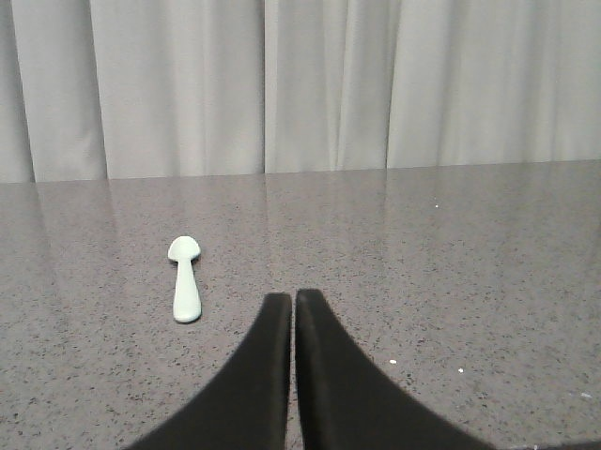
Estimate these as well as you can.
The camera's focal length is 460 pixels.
Farther one, point (535, 139) or point (503, 381)? Answer: Point (535, 139), by depth.
Need depth of point (514, 307) from the camera. A rough figure will do. Answer: Estimated at 38 cm.
Tell me: point (562, 133) or point (242, 308), which is nearer the camera? Answer: Point (242, 308).
camera to point (312, 247) distance pls
A rough figure will do. Answer: 51 cm or so.
How far does point (340, 65) sit from point (242, 308)? A rough figure will do. Answer: Around 55 cm, point to point.
